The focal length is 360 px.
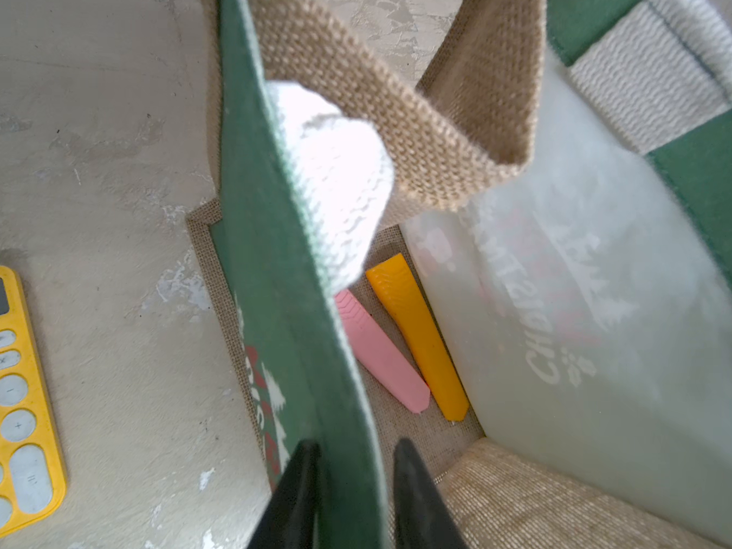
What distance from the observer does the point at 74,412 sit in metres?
0.23

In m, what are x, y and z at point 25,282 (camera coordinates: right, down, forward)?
(-0.217, 0.004, 0.228)

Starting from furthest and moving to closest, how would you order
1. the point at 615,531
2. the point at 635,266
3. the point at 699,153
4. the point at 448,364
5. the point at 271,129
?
the point at 448,364 > the point at 615,531 > the point at 635,266 > the point at 699,153 > the point at 271,129

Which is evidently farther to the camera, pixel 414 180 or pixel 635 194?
pixel 635 194

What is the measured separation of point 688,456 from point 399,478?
0.14 metres

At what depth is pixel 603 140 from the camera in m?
0.13

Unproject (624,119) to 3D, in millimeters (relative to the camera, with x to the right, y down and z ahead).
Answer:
(87, -49, 122)

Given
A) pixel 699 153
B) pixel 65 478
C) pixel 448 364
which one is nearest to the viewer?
pixel 699 153

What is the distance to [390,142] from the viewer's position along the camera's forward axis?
0.251 feet

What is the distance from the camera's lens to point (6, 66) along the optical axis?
237mm

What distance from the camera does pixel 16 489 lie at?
20.8cm

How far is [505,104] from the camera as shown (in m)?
0.09

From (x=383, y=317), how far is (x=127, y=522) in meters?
0.21

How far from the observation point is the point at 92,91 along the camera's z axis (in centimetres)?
25.3

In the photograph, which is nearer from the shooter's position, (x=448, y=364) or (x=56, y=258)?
(x=56, y=258)

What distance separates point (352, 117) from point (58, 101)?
0.941ft

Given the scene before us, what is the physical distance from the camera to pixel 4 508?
206mm

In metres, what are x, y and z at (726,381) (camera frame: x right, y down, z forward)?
(0.123, 0.034, 0.130)

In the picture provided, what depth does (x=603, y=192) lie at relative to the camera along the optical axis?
0.14 metres

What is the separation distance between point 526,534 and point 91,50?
15.70 inches

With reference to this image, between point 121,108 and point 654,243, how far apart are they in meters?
0.33

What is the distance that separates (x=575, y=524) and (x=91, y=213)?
32.7cm

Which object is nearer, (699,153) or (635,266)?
(699,153)
